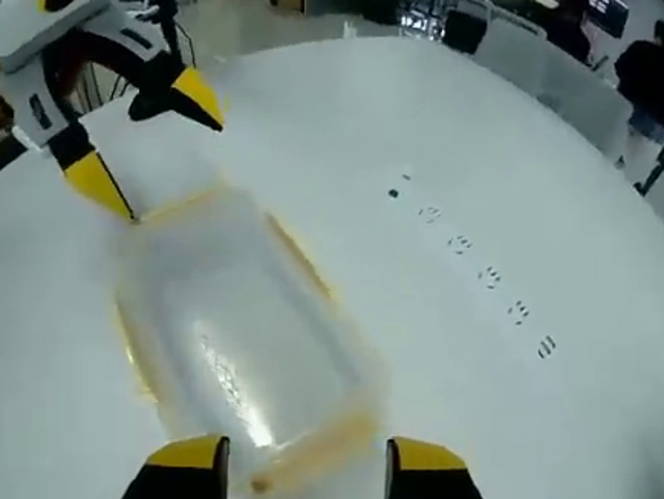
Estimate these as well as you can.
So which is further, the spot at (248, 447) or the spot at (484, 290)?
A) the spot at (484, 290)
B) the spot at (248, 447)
A)
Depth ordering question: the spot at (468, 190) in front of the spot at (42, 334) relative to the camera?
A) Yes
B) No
B)
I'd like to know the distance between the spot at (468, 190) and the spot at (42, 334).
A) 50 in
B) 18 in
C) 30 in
B)
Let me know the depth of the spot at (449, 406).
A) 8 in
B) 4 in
A)
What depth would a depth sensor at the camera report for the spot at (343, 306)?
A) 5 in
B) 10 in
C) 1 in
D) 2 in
B)
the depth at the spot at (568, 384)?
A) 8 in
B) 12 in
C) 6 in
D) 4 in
A)
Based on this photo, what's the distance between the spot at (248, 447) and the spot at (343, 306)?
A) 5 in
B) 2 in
A)
